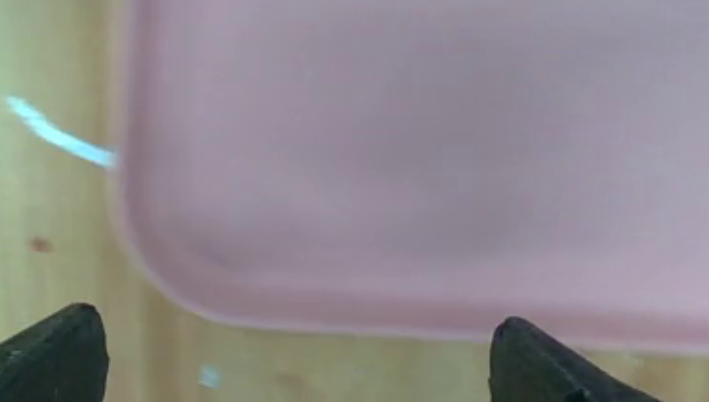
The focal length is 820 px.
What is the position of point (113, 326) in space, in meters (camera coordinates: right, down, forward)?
(-0.062, 0.032, 0.208)

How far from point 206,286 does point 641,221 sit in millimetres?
115

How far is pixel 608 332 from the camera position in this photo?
0.228 m

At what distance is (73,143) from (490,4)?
4.05 inches

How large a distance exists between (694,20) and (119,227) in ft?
0.487

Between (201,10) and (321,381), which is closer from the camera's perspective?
(201,10)

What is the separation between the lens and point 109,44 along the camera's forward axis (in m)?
0.184

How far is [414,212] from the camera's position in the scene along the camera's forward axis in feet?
0.683

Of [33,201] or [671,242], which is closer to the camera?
[33,201]

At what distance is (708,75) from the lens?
20.7 cm

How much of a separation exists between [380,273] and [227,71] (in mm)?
65

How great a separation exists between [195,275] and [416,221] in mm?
58

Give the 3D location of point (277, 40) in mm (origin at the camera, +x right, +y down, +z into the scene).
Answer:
(-18, -37, 189)

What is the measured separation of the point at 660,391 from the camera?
239 millimetres

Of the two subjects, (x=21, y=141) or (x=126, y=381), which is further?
(x=126, y=381)

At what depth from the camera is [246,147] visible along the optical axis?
0.197 metres

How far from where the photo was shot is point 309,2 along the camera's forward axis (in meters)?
0.187

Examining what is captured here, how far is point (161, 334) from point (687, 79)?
148 mm

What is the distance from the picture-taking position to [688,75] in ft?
0.675

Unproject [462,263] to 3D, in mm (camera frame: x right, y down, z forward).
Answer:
(28, 17, 215)

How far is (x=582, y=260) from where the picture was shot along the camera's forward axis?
219mm
